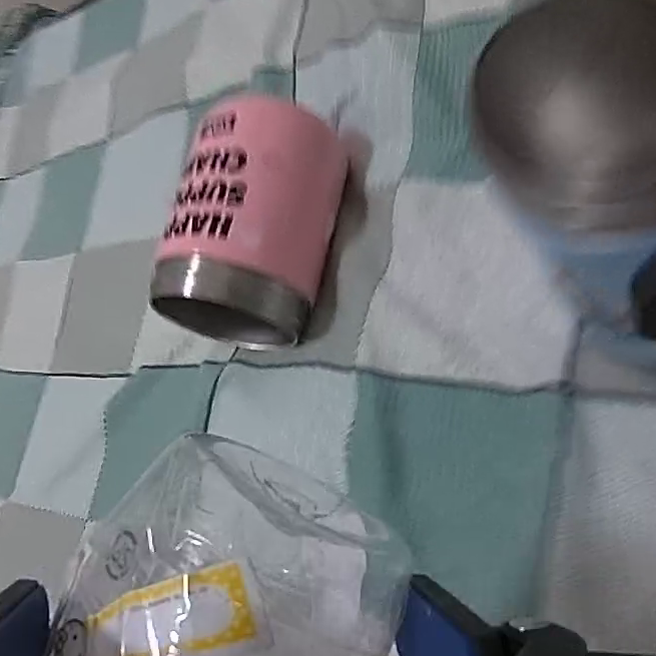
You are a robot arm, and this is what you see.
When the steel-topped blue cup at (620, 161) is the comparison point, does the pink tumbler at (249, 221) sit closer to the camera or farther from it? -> Farther.
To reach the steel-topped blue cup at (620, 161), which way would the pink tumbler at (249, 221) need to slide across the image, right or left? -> Right.
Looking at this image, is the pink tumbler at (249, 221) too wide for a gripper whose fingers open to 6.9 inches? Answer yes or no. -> No.
